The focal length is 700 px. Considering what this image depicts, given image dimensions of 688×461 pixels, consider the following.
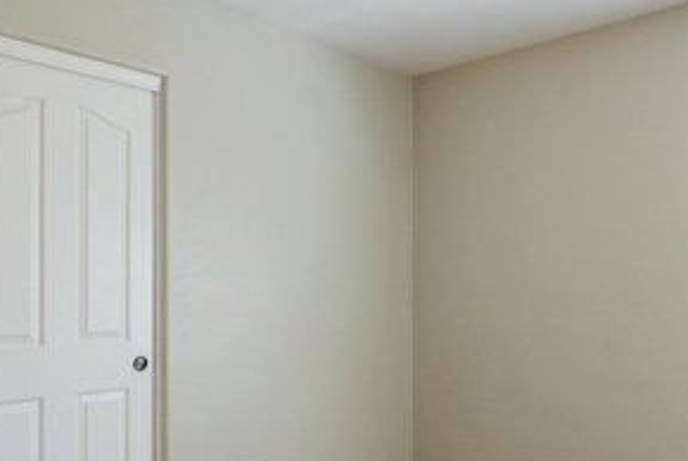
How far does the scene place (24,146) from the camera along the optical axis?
8.43 feet

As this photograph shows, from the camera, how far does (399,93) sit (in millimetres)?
4068

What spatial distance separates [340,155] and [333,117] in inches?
7.6

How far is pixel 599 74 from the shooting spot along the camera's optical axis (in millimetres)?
3303

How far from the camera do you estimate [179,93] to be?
3005 millimetres

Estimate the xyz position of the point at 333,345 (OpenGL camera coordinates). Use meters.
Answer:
(-0.05, -0.60, -3.59)

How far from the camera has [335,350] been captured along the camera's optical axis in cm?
360

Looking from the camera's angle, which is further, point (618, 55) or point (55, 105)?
point (618, 55)

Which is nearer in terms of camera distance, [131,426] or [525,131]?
[131,426]

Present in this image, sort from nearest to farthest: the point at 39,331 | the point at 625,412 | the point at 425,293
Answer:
the point at 39,331 < the point at 625,412 < the point at 425,293

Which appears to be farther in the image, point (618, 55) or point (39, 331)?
point (618, 55)

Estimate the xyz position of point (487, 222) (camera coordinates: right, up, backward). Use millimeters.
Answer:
(774, 35, -3718)

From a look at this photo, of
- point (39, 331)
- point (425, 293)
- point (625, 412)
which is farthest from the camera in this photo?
point (425, 293)

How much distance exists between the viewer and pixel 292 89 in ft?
11.4

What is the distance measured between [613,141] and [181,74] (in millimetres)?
1946

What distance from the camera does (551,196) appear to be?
345 centimetres

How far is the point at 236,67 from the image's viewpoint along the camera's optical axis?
3.22 meters

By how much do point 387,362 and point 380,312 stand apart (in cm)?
29

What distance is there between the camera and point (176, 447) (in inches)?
113

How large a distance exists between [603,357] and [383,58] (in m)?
1.92

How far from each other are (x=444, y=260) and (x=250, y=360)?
1299 mm

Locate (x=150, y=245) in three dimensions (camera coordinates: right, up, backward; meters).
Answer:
(-0.78, -0.07, -2.90)

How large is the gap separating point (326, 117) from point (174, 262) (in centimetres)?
116
